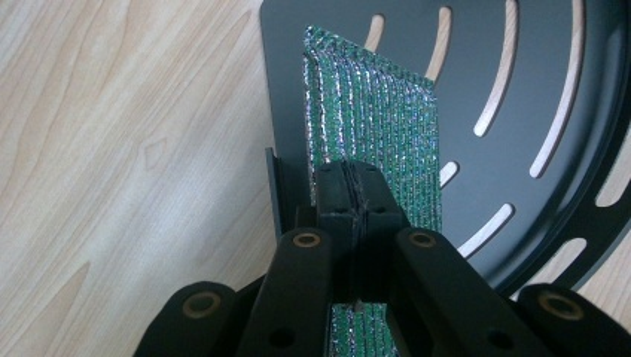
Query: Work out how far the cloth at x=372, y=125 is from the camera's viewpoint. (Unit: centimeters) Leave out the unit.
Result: 14.5
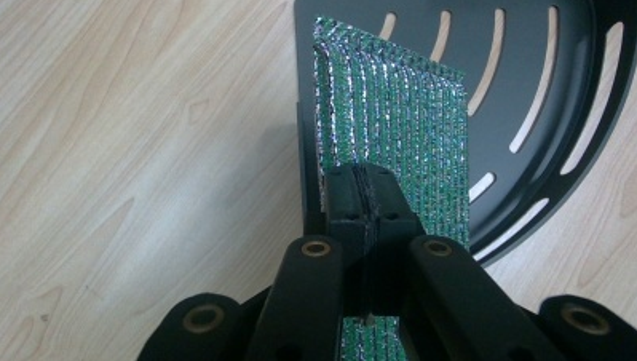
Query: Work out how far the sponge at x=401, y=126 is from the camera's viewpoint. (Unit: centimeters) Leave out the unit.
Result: 15.4
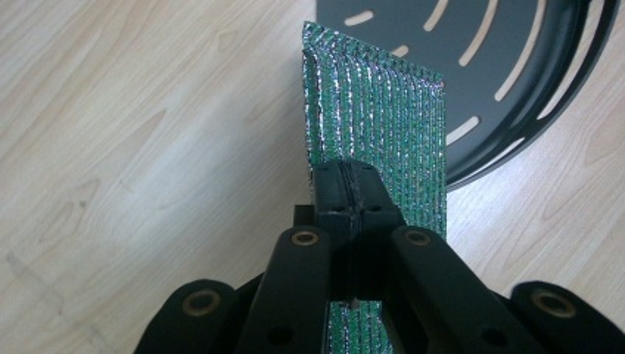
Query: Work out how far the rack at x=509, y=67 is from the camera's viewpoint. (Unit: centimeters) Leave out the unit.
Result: 25.7
